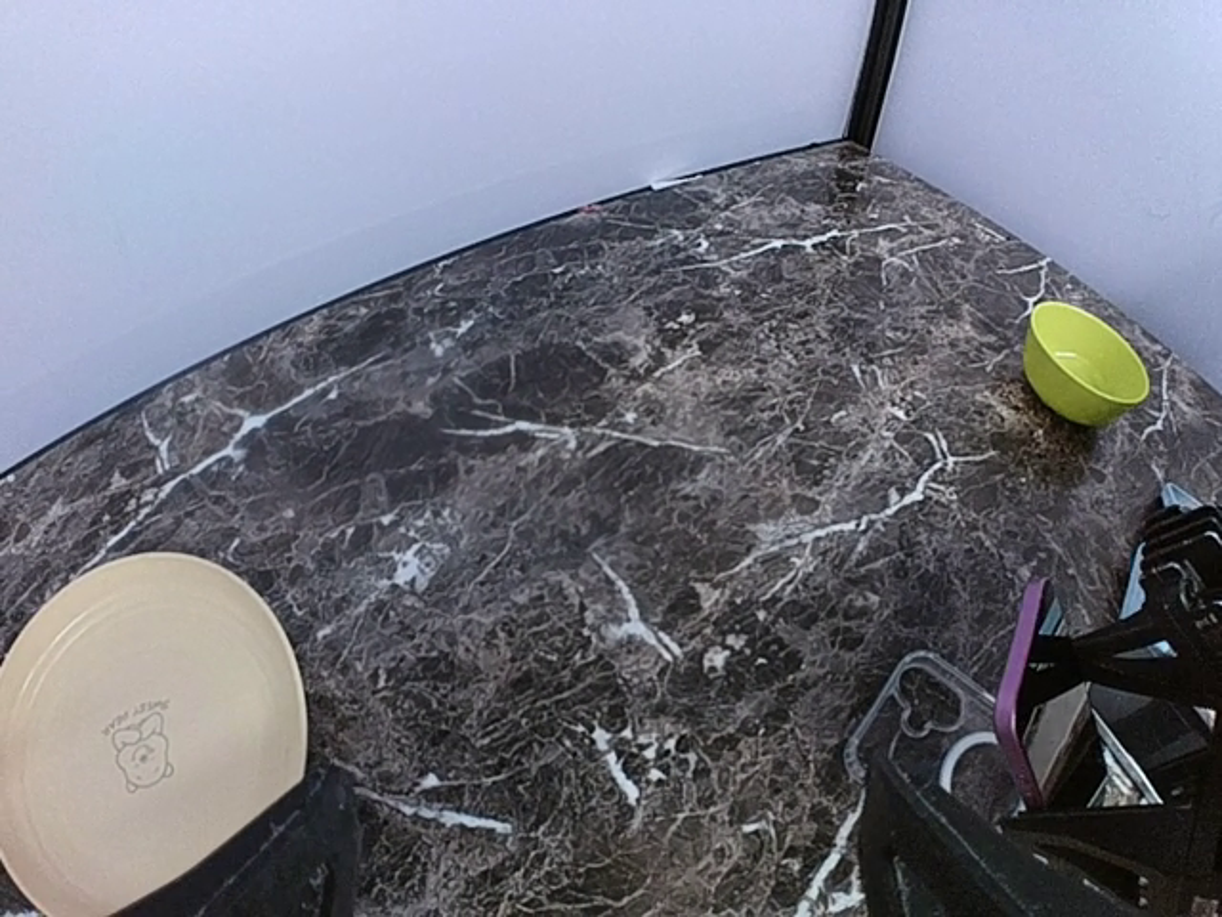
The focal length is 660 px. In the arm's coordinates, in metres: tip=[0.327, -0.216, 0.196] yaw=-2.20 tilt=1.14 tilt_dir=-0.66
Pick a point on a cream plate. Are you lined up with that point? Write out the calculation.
Cream plate: at (155, 698)
Spot straight below the gripper: (582, 888)
Offset right in the image ≈ -0.214 m
Offset up in the image ≈ 0.065 m
Image right, in the arm's axes = (cos(yaw), sin(yaw)) = (cos(-2.20), sin(-2.20)) = (-0.589, -0.808)
Image up, in the arm's axes = (-sin(yaw), cos(yaw)) = (0.808, -0.589)
Move = offset right × image right + offset up × image up = -0.214 × (-0.589, -0.808) + 0.065 × (0.808, -0.589) = (0.179, 0.135) m
New position = tip + move = (0.327, -0.216) + (0.179, 0.135) = (0.506, -0.081) m
Length of the move = √(0.179² + 0.135²) = 0.224 m
Lined up (within 0.02 m)? 0.224 ≥ 0.02, so no
